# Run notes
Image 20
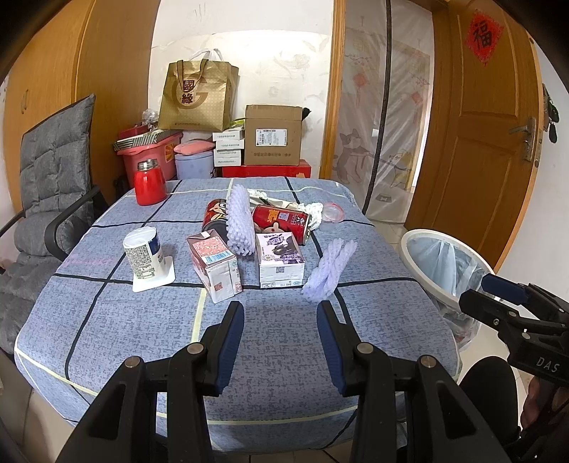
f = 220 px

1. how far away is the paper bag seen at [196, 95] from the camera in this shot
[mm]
643
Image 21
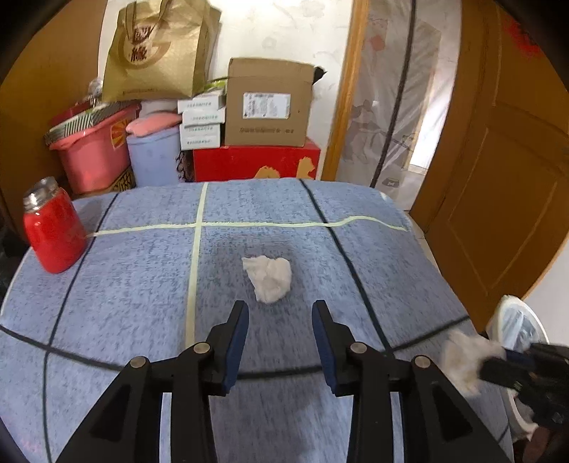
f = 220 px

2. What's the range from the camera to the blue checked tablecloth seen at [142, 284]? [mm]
174
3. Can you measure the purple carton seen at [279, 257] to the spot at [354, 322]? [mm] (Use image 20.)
109
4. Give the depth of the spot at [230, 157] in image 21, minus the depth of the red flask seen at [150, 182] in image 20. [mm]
163
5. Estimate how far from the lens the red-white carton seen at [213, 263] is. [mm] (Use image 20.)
205
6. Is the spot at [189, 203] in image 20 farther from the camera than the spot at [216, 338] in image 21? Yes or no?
Yes
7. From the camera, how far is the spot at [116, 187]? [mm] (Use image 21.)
518
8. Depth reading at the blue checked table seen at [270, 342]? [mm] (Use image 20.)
193
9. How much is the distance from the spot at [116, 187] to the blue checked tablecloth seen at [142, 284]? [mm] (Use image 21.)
562
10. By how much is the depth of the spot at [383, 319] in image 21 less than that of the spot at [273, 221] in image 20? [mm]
141
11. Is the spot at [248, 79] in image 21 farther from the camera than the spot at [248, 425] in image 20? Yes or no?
Yes
